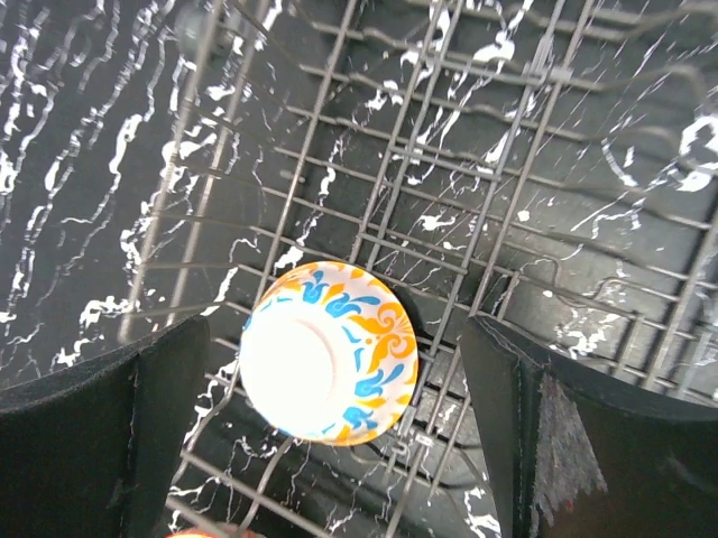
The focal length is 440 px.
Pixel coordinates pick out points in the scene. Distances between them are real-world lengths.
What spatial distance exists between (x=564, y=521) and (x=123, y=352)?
0.101 meters

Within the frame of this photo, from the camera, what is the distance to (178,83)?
13.36 inches

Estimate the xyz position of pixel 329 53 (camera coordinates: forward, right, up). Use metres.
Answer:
(0.302, -0.021, 0.151)

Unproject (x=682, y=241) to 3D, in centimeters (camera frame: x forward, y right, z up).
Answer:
(24.1, 17.8, 1.7)

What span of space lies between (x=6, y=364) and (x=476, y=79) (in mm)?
466

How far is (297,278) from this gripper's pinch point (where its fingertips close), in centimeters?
11.8

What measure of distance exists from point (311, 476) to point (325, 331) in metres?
0.134

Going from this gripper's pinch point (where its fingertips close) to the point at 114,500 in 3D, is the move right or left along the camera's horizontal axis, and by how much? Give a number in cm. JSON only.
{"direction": "left", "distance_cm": 4.1}

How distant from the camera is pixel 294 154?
0.309 meters

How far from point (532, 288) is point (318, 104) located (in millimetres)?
186

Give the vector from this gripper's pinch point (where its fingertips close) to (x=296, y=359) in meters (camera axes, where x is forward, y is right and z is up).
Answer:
(0.091, -0.026, -0.030)

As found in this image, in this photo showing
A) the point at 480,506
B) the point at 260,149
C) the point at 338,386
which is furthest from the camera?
the point at 260,149

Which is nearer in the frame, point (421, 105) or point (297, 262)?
point (421, 105)

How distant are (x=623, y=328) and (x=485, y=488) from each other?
0.420 ft

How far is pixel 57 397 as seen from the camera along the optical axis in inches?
2.99

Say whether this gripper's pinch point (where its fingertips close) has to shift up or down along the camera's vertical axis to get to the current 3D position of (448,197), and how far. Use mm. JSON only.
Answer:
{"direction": "up", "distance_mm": 64}

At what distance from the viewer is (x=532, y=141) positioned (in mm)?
263

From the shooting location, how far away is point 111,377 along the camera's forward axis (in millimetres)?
89

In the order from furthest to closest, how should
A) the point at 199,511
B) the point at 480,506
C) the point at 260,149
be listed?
the point at 199,511 > the point at 260,149 > the point at 480,506

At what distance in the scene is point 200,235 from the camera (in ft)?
1.102

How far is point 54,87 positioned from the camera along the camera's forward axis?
37.8 cm

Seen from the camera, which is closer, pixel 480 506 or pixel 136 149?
pixel 480 506

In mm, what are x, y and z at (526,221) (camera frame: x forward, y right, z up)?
(265, 100, 31)

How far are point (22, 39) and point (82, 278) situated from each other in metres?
0.221

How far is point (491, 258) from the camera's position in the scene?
0.874 ft

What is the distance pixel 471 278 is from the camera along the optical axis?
27.4 cm

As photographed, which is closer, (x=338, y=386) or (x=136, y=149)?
(x=338, y=386)
